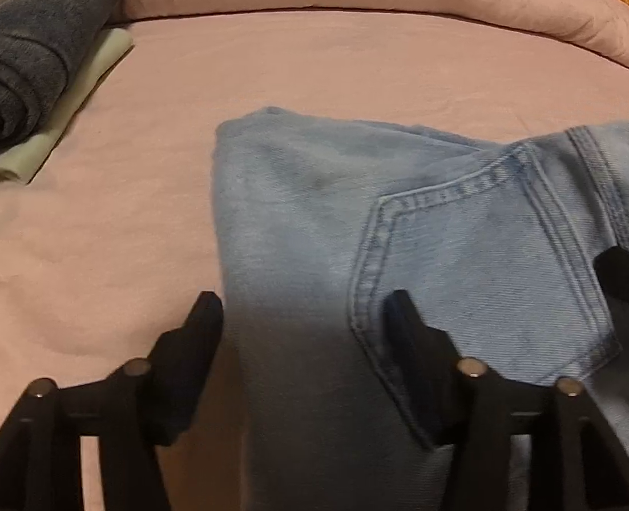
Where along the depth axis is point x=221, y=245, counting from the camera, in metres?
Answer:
0.130 metres.
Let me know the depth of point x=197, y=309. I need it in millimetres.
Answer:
102 millimetres.
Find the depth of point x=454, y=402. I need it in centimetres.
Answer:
7.1 centimetres.
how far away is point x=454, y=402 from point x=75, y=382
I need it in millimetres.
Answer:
134 millimetres.
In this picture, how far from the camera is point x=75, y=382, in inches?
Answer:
4.4 inches.
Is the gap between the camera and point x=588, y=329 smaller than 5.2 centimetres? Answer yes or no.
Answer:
No.
